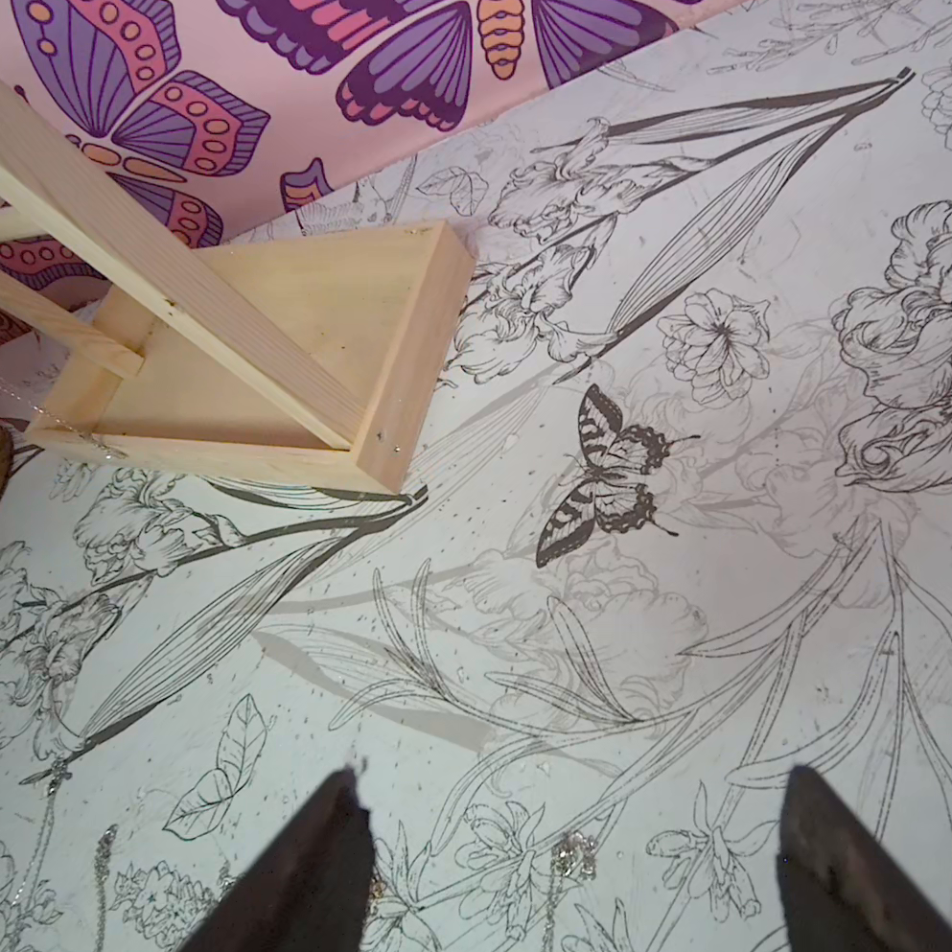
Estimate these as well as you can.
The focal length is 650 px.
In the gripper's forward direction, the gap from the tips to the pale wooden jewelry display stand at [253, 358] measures twenty centimetres.
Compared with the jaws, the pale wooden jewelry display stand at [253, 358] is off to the left.
